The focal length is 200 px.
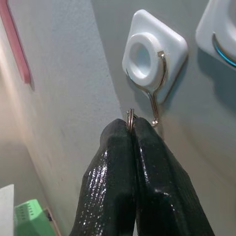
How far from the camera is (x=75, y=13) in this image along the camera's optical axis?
0.185 m

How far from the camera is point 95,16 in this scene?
0.511ft

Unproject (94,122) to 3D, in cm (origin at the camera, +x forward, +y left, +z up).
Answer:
(23.0, 2.7, -0.6)

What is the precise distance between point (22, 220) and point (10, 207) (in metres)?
0.107

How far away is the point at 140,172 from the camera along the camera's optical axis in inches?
2.57

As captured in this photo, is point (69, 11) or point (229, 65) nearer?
point (229, 65)

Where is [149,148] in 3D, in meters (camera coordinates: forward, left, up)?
(0.070, -0.011, -0.011)

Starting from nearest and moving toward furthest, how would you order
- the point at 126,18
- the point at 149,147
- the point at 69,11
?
the point at 149,147 < the point at 126,18 < the point at 69,11

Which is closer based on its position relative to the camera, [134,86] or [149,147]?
[149,147]

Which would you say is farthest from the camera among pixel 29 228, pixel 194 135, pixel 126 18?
pixel 29 228

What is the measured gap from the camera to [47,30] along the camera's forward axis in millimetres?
274

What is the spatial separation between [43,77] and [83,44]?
0.757 feet

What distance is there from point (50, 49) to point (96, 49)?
0.503ft

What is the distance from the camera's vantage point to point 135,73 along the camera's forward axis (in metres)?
0.118

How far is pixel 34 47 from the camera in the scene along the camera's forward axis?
36.6cm

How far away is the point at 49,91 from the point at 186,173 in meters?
0.360

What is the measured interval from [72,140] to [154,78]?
0.912 feet

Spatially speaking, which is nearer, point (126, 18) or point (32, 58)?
point (126, 18)

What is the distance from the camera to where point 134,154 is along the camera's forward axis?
73mm

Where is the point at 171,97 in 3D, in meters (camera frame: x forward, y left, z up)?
(0.107, -0.029, 0.011)

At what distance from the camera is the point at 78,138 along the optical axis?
0.315m

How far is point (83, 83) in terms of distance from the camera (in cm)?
22.4

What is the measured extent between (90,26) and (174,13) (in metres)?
0.097
